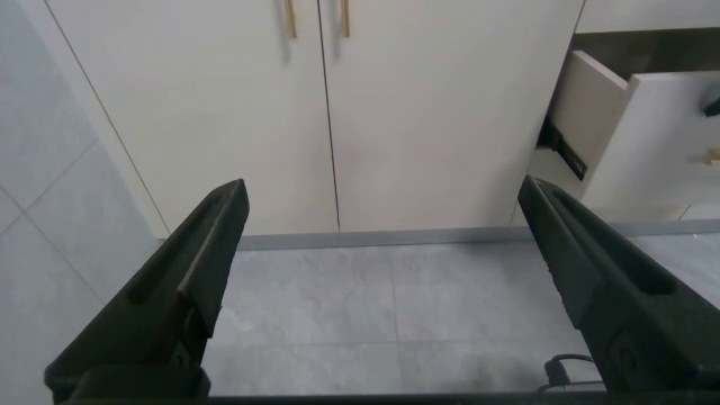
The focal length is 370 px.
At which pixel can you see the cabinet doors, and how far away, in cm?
(326, 101), 65.8 cm

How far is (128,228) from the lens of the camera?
2.493 ft

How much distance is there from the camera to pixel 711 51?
0.655 meters

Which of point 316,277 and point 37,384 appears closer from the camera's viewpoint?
point 37,384

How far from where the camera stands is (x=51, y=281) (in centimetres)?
57.4

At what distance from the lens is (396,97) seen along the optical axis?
65.7 centimetres

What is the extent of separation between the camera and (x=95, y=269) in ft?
2.186

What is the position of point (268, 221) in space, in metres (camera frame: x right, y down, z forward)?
(-0.208, 0.034, 0.848)

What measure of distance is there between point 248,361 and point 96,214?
404 millimetres

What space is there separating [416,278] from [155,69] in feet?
2.283

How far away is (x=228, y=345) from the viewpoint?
2.517 ft

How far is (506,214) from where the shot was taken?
2.820ft

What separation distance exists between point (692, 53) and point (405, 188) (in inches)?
22.55

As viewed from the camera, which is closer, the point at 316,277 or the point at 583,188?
the point at 583,188

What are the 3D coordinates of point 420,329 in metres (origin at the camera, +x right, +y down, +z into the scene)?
(0.134, 0.267, 0.797)

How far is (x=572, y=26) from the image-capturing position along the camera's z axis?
58.7cm

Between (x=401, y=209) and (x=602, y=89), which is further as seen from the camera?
(x=401, y=209)

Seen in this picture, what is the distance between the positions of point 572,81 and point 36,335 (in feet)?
3.144
